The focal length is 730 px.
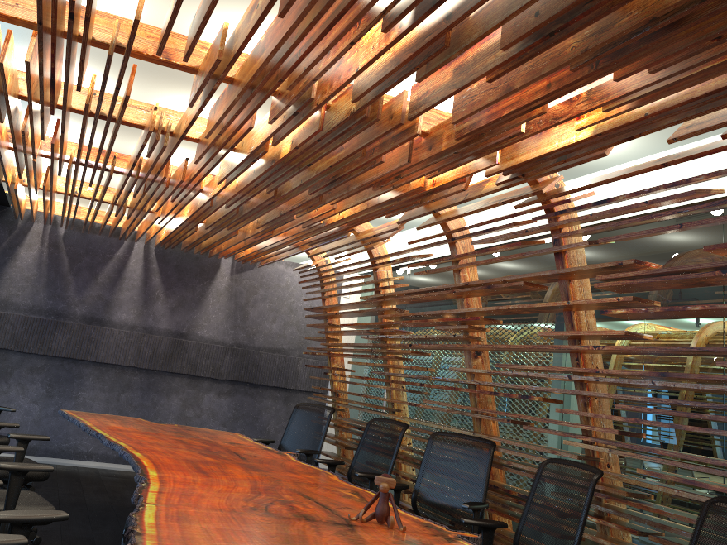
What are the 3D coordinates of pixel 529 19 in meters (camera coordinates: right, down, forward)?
(0.67, -1.01, 2.82)

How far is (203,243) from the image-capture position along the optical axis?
961cm

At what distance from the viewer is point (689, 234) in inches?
215

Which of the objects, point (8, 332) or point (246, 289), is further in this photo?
point (246, 289)

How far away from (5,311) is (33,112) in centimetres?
531

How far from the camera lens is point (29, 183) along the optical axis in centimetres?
698

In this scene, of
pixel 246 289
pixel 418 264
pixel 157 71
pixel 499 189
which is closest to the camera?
pixel 499 189

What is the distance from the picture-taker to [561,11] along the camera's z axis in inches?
104

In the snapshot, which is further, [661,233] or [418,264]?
[418,264]

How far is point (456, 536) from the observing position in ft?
12.7

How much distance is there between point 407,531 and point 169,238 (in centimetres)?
632

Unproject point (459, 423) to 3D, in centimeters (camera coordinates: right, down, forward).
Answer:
(101, 157, 798)

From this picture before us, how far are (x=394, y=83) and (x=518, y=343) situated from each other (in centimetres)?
428

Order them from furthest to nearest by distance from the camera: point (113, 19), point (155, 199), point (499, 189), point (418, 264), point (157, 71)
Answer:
point (155, 199)
point (418, 264)
point (157, 71)
point (499, 189)
point (113, 19)

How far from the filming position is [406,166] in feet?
16.0

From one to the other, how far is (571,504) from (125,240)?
7.30m

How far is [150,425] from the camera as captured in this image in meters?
7.29

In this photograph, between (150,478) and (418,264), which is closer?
(150,478)

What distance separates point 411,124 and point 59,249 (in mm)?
6863

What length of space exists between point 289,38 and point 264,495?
8.21ft

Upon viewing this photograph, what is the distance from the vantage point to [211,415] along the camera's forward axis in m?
10.2

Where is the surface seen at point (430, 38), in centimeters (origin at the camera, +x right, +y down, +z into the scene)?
(29, -99, 299)

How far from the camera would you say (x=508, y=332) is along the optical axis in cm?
741
